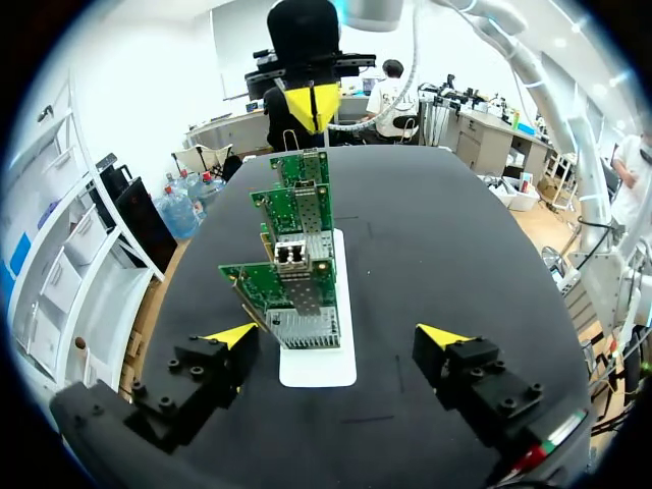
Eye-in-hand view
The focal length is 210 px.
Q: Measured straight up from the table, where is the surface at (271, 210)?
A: Its height is 13 cm.
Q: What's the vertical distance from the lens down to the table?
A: It's 23 cm up.
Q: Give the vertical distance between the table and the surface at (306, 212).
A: Its height is 13 cm.
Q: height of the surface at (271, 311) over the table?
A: Its height is 11 cm.
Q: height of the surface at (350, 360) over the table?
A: It's 0 cm up.
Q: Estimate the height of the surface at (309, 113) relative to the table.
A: It's 20 cm up.
